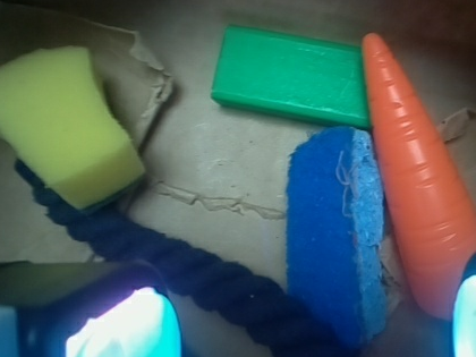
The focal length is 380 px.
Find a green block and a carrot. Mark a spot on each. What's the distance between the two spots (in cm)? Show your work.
Green block: at (271, 73), depth ≈ 13.9 cm
Carrot: at (438, 226), depth ≈ 11.6 cm
Offset in the image plane ≈ 7.5 cm
Depth offset = 13.9 - 11.6 = 2.3 cm
Straight-line distance = sqrt(offset in the image plane^2 + depth offset^2) = sqrt(7.5^2 + 2.3^2) = 7.8 cm
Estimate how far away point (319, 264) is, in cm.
12.0
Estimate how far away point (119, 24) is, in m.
0.154
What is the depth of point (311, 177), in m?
0.126
